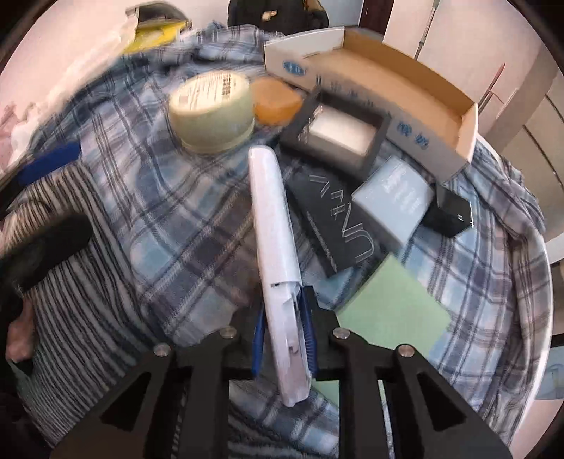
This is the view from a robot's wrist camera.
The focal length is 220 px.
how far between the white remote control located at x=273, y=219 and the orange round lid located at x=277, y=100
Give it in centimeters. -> Around 12.4 centimeters.
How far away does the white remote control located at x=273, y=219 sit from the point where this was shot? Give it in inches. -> Around 4.2 inches.
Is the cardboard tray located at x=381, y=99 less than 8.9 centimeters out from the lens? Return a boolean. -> False
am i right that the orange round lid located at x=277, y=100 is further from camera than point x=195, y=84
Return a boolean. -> True
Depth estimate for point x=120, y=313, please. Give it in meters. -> Around 0.092 meters.
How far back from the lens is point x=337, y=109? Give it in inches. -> Around 6.1 inches.
